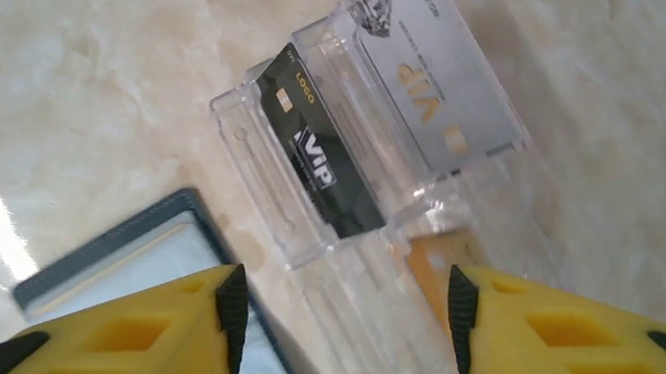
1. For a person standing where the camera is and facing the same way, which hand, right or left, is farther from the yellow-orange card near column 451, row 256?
Left
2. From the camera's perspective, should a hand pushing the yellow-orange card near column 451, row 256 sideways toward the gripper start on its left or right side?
Right
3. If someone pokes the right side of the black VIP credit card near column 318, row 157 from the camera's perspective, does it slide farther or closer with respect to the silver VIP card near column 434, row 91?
Farther
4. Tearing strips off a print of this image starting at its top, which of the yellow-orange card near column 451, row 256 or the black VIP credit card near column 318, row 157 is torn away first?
The black VIP credit card
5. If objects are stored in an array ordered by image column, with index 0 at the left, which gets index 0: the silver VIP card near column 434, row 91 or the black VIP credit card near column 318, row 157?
The black VIP credit card
